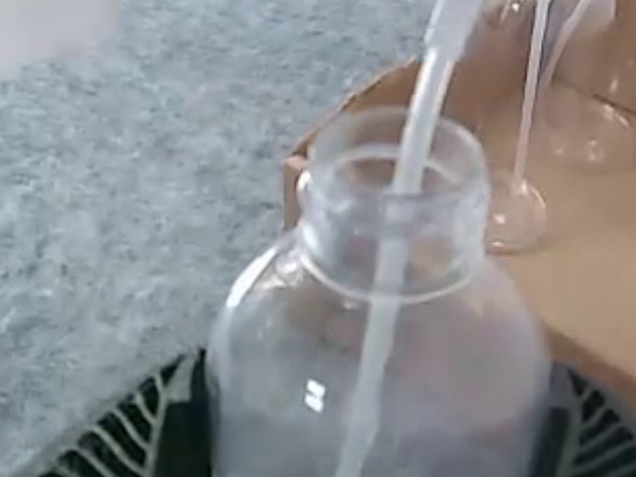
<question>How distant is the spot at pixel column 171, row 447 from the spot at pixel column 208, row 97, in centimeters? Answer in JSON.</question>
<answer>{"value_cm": 24.7}</answer>
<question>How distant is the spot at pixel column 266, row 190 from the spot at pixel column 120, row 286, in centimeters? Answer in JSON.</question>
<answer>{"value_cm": 6.2}</answer>
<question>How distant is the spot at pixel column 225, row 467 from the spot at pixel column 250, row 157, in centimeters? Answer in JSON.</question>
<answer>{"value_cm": 21.4}</answer>
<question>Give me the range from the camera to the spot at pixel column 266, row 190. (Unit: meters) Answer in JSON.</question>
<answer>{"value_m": 0.316}</answer>
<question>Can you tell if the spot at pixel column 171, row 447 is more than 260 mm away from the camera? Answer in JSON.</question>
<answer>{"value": false}</answer>
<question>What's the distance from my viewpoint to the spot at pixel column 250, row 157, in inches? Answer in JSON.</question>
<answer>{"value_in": 12.9}</answer>
